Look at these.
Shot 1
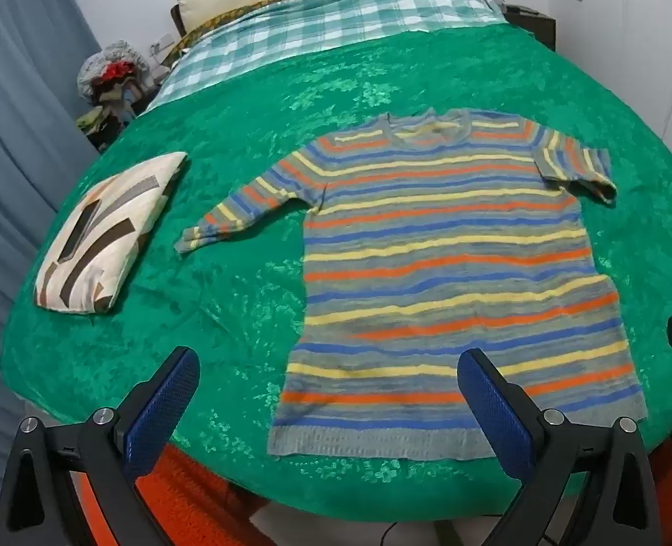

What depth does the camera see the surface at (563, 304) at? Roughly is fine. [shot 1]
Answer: That's 253 mm.
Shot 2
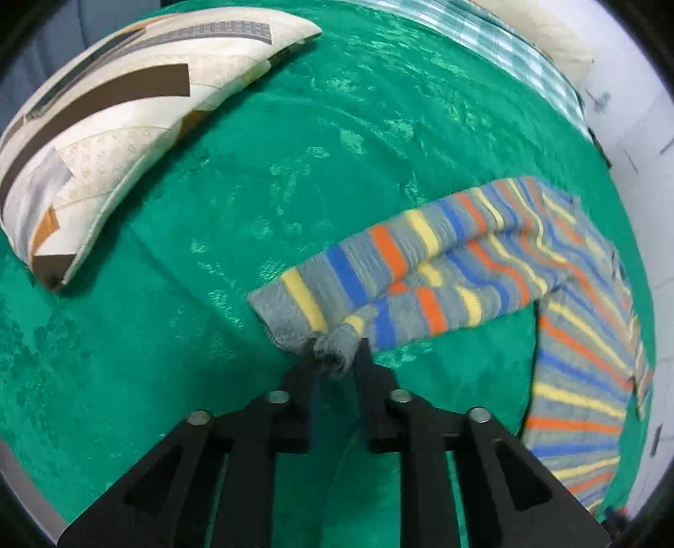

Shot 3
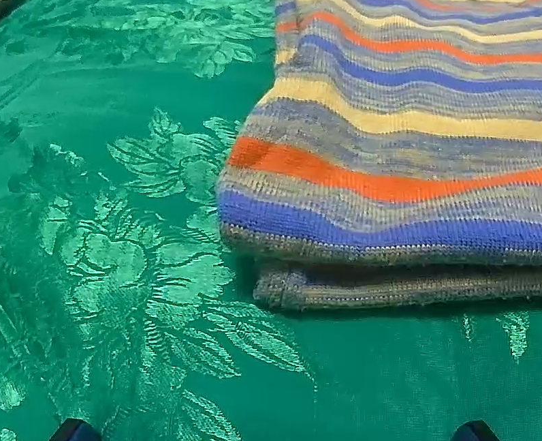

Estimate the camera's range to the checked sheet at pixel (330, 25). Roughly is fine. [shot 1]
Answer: 1002 mm, roughly.
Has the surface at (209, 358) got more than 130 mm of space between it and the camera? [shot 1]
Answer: yes
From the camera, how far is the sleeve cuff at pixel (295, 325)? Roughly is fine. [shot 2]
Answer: Roughly 123 mm from the viewpoint.
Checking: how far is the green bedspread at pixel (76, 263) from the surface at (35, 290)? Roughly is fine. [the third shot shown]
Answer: Roughly 16 mm in a straight line.
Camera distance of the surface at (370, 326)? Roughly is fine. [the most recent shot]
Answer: Depth: 106 mm.
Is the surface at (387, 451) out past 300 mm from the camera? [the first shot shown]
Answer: no
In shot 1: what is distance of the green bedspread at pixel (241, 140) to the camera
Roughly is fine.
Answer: That's 580 mm.
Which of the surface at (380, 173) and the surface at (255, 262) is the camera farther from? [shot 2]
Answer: The surface at (380, 173).
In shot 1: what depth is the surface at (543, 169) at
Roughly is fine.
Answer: Close to 348 mm.
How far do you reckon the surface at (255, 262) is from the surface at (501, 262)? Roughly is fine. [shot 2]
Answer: 167 mm or so.
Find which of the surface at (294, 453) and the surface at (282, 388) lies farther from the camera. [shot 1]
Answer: Farther: the surface at (282, 388)
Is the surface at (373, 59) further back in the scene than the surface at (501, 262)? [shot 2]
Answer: yes
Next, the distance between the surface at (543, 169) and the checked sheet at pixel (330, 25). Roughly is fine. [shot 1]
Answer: I get 1158 mm.
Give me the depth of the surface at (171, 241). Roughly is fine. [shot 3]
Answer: Looks like 124 mm.
